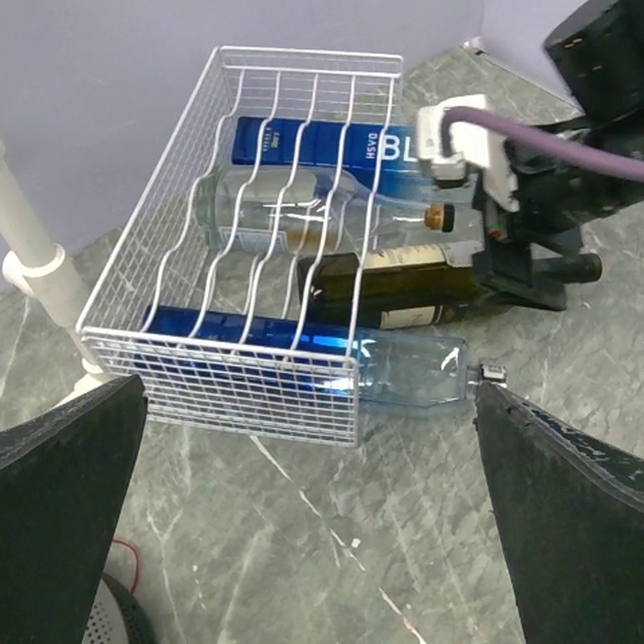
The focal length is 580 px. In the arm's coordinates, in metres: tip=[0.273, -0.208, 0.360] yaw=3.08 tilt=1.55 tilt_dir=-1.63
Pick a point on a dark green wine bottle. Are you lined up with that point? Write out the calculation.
Dark green wine bottle: pixel (393, 287)
Where the gripper would land if lowered vertically: (344, 638)
Gap right in the picture ≈ 0.045 m
Gap up in the picture ≈ 0.257 m
Picture right, in the arm's axes = (cos(yaw), sin(yaw)) = (cos(3.08), sin(3.08)) = (-0.998, 0.062)
Picture up, in the arm's axes = (-sin(yaw), cos(yaw)) = (-0.062, -0.998)
Move = gap right × picture right + gap up × picture up = 0.045 × (-0.998, 0.062) + 0.257 × (-0.062, -0.998) = (-0.061, -0.254) m
Goal = tip + move = (0.273, -0.208) + (-0.061, -0.254) = (0.212, -0.462) m
Distance to move = √((-0.061)² + (-0.254)²) = 0.261 m
Lined up (within 0.02 m)? 0.261 ≥ 0.02, so no
